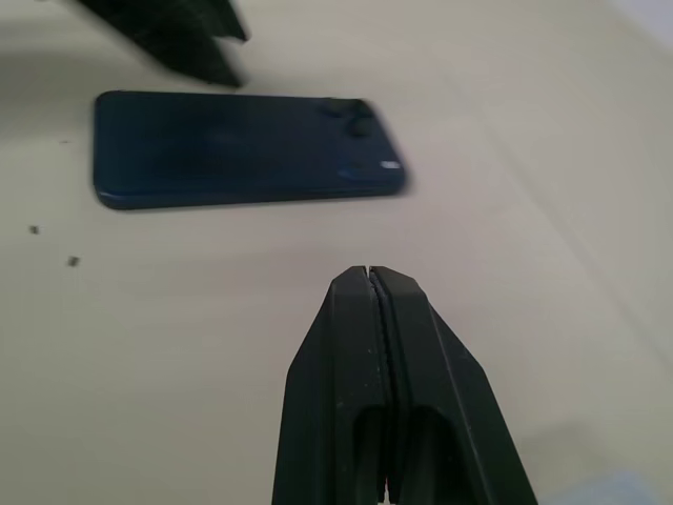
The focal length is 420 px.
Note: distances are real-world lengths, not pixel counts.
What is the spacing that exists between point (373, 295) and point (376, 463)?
2.9 cm

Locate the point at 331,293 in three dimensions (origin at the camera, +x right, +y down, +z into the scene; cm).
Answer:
(0.0, 0.8, 7.9)

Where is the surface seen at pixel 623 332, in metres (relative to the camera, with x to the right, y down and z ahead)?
(0.151, 0.042, 0.212)

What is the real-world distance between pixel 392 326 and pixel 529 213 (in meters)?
0.212

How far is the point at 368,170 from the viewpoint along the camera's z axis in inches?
8.82

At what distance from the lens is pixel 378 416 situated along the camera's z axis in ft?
0.192

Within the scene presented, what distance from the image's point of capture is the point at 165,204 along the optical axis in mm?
187

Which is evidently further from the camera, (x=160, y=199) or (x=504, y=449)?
(x=160, y=199)

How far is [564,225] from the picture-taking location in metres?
0.251

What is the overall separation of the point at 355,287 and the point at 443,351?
0.021 m

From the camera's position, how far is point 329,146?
227 millimetres

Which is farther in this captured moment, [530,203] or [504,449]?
[530,203]

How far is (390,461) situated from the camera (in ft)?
0.204

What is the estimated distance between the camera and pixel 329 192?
0.212 m

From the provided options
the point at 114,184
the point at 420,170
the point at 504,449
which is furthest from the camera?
the point at 420,170

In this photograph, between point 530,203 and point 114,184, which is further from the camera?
point 530,203

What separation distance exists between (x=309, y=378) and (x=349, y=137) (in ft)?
0.624

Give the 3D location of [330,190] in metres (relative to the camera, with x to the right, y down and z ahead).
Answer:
(0.000, -0.031, 0.212)

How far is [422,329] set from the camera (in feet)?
0.230

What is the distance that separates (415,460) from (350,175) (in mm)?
174

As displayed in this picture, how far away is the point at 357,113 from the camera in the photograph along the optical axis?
248mm

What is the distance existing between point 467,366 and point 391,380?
0.045 feet

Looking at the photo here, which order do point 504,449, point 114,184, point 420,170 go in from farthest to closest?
point 420,170 → point 114,184 → point 504,449
